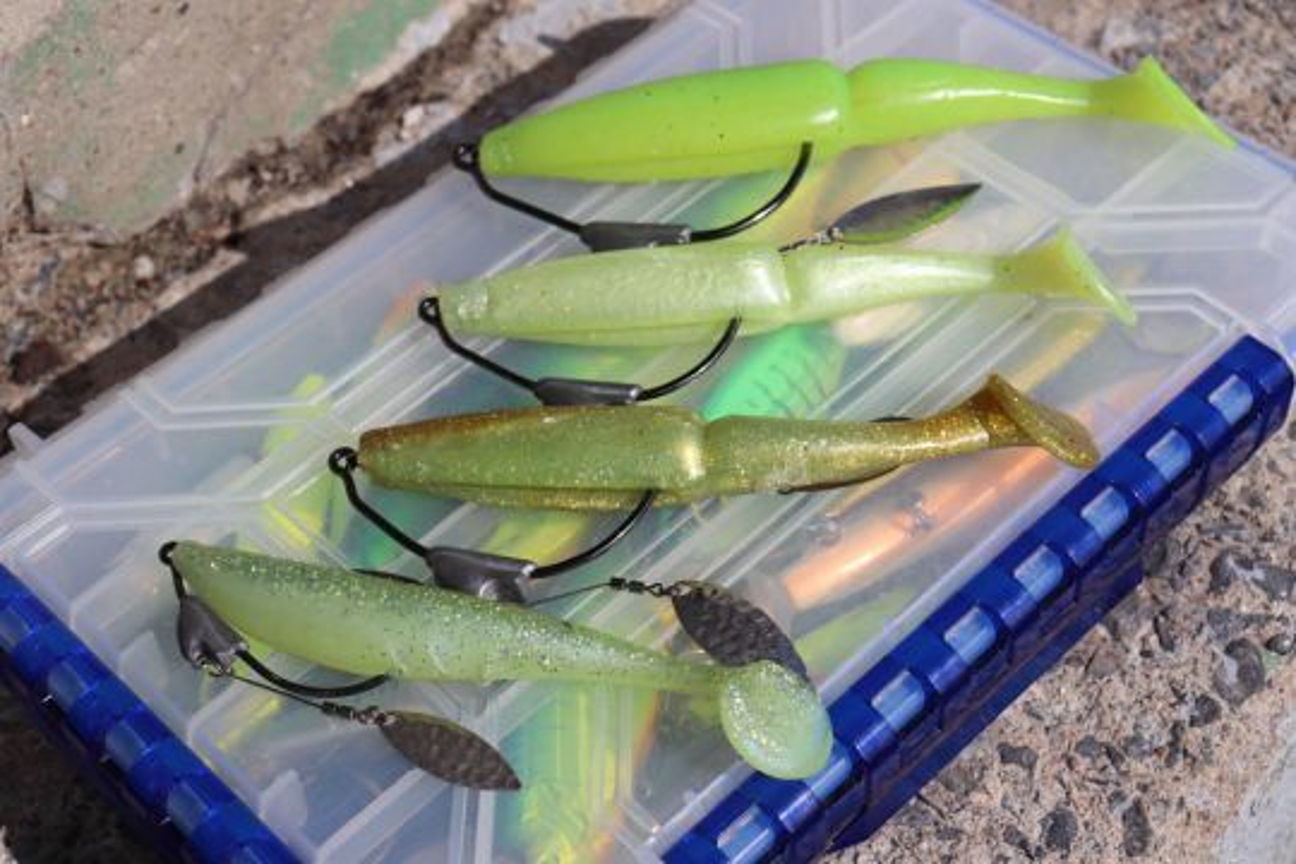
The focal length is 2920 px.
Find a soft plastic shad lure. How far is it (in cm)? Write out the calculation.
Pixel: (786, 123)
Edges: (454, 159), (1174, 87)
Size in pixels = √((1174 − 454)² + (159 − 87)²) = 724 px
Real size ≈ 12.0 cm
Depth = focal length × real size ÷ size in pixels = 2920 × 12.0 ÷ 724 = 48.4 cm
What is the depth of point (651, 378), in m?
0.46
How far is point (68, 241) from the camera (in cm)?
51.7
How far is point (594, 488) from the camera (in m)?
0.44
